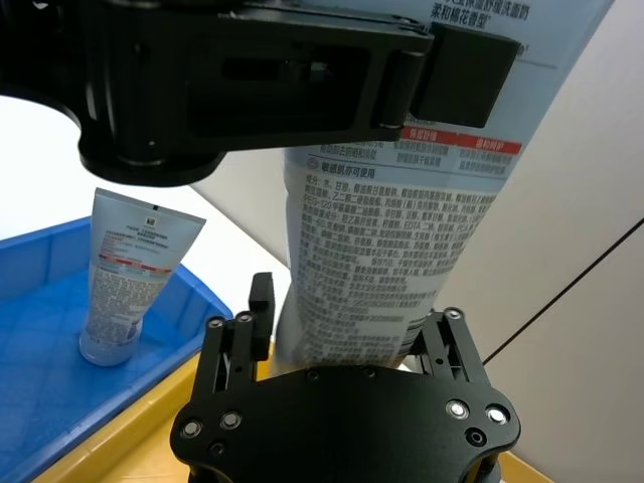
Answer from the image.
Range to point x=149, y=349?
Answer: 380 millimetres
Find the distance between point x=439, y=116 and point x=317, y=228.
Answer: 35 millimetres
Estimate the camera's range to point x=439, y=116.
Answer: 74 millimetres
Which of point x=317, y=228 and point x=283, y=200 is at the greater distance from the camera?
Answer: Point x=283, y=200
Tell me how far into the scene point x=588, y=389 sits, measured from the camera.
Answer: 434 millimetres
